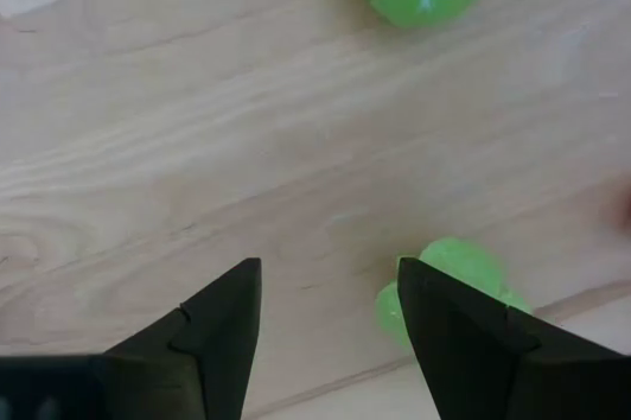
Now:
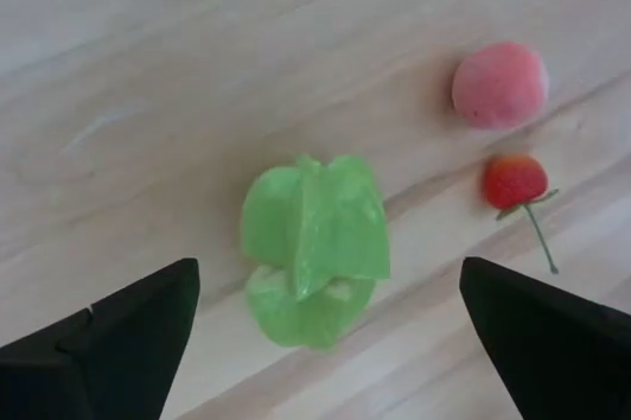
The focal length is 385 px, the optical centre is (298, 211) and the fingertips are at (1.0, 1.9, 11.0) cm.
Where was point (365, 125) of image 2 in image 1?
[543, 233]
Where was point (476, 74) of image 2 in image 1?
out of view
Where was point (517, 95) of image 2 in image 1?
out of view
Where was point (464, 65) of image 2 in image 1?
out of view
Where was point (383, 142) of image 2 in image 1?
[559, 249]
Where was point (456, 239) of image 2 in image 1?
out of view
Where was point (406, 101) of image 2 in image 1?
[585, 215]
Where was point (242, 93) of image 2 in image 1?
[438, 204]
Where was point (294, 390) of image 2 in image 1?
out of view
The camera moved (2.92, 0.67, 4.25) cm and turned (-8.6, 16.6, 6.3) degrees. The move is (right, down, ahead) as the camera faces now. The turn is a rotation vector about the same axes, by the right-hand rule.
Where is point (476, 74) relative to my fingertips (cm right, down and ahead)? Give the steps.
Same point in image 1: out of view, so can't triangulate
Estimated depth: about 14.2 cm
Right of the camera = (x - centre x) * depth / focal length = (476 - 298) * 14.2 / 385 = 6.6 cm
Down from the camera = (y - centre y) * depth / focal length = (74 - 211) * 14.2 / 385 = -5.1 cm
From the fingertips = (right, down, depth) - fingertips = (6.6, -5.1, 14.2) - (1.0, 1.9, 11.0) = (5.6, -7.0, 3.2) cm
Between the fingers? no
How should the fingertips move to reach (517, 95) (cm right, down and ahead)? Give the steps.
Same point in image 1: out of view, so can't triangulate
Estimated depth: about 13.7 cm
Right of the camera = (x - centre x) * depth / focal length = (517 - 298) * 13.7 / 385 = 7.8 cm
Down from the camera = (y - centre y) * depth / focal length = (95 - 211) * 13.7 / 385 = -4.1 cm
From the fingertips = (right, down, depth) - fingertips = (7.8, -4.1, 13.7) - (1.0, 1.9, 11.0) = (6.8, -6.0, 2.7) cm
Between the fingers? no
